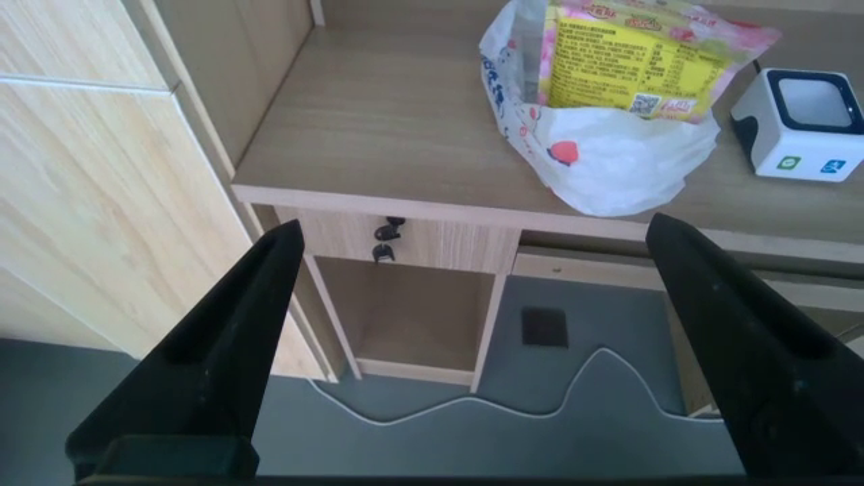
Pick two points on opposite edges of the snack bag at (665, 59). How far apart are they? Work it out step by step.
Physical size ≈ 16.4 cm
Opposite edges: (541, 48), (741, 66)
Apparent size = √((741 - 541)² + (66 - 48)²) = 201 px
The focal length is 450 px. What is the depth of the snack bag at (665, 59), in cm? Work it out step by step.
Distance from the camera = focal length · physical size / apparent size = 450 · 16.4 / 201 = 36.7 cm
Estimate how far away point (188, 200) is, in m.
0.503
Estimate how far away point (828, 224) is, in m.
0.453
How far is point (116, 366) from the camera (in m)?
1.058
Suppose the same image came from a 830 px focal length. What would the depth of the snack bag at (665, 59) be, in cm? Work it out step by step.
Distance from the camera = focal length · physical size / apparent size = 830 · 16.4 / 201 = 67.7 cm
